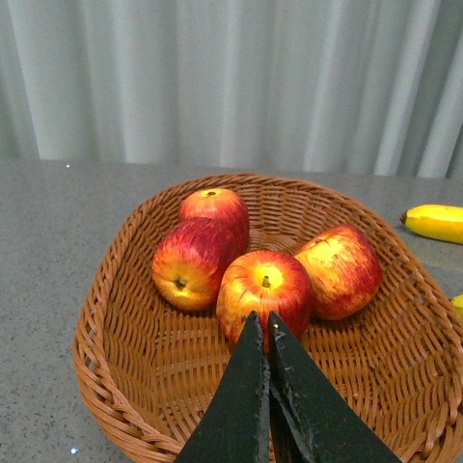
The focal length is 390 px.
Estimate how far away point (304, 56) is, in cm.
57.6
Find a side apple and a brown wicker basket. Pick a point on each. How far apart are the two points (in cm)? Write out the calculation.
Side apple: pixel (194, 255), depth ≈ 28.4 cm
Brown wicker basket: pixel (399, 359), depth ≈ 25.3 cm
Gap in the image plane ≈ 15.4 cm
Depth gap = 28.4 − 25.3 = 3.1 cm
Distance = √(gap in the image plane² + depth gap²) = √(15.4² + 3.1²) = 15.7 cm
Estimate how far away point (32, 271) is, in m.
0.380
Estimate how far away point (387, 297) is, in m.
0.296
